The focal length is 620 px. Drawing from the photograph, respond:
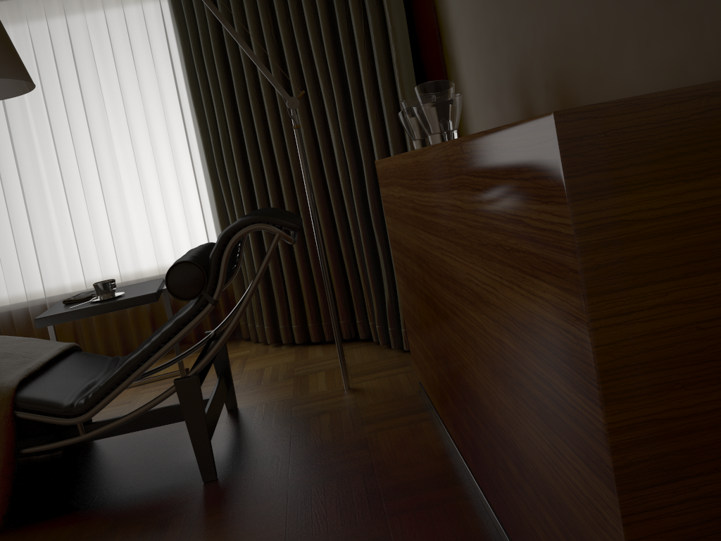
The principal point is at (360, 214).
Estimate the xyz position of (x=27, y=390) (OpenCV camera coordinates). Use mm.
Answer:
(-1071, 565, 1998)

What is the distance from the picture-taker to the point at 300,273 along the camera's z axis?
329cm

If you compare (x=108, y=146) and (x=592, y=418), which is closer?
(x=592, y=418)

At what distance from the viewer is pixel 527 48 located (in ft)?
5.96

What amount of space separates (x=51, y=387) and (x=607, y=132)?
79.1 inches

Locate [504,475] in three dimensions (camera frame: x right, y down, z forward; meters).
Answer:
(0.28, 0.51, 1.21)

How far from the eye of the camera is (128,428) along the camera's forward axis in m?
2.24

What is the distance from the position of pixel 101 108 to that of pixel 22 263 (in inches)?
40.1

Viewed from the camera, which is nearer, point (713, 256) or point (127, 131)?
point (713, 256)

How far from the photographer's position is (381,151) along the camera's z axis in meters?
2.80

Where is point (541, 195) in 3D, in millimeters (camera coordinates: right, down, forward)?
(214, -23, 736)

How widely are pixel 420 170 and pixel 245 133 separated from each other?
205cm

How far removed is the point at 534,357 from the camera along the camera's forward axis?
88 cm

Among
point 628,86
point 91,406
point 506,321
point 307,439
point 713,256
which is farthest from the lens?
point 307,439

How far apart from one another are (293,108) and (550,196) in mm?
1861

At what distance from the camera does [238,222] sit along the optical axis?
1.97 m

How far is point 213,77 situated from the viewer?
11.3ft

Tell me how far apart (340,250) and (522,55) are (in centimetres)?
163

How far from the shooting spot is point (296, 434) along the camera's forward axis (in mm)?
2203

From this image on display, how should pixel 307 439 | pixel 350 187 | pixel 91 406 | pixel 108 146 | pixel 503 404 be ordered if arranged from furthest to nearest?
pixel 108 146, pixel 350 187, pixel 307 439, pixel 91 406, pixel 503 404

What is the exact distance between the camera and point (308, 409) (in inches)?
95.2

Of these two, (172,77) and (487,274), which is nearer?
(487,274)

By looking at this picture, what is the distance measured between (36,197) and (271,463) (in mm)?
2464
